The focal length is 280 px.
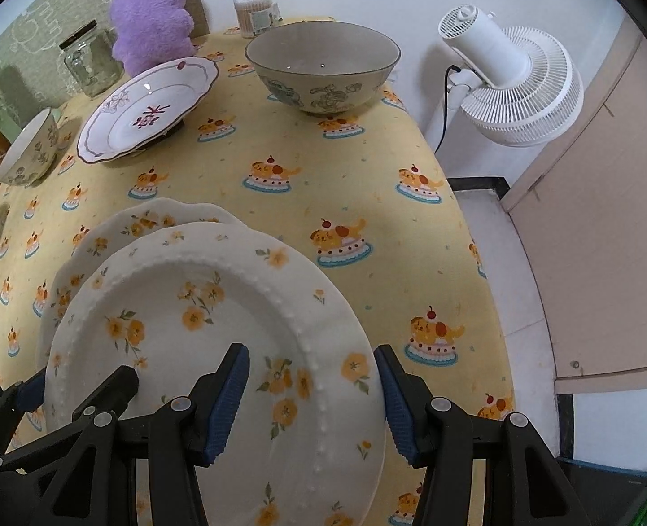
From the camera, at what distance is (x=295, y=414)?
10.7cm

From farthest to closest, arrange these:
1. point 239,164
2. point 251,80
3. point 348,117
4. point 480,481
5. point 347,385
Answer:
point 251,80 → point 348,117 → point 239,164 → point 480,481 → point 347,385

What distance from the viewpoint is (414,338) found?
16.1 cm

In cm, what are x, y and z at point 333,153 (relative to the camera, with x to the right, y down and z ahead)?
(0.8, -8.9, 21.2)

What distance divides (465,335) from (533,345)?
3.448ft

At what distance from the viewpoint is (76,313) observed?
0.118m

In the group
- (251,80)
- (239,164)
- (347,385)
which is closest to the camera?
(347,385)

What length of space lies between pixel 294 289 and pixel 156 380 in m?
0.099

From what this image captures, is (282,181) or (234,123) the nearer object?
(282,181)

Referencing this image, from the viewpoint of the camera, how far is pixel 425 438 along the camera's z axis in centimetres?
6.5

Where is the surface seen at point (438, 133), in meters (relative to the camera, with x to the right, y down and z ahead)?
(0.249, -0.283, 0.515)

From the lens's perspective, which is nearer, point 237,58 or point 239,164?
point 239,164

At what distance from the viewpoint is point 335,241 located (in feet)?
0.602

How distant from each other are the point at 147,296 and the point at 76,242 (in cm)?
14.6

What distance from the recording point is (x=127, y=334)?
0.435ft

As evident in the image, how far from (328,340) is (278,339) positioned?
0.025m

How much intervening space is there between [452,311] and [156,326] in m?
0.186

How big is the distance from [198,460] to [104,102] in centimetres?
39.0

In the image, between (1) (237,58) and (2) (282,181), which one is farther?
(1) (237,58)

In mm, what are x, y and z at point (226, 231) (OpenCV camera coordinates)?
(-51, -17, 140)

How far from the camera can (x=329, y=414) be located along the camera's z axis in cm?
9.5

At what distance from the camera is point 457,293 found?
0.564ft

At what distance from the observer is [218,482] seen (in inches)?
4.02
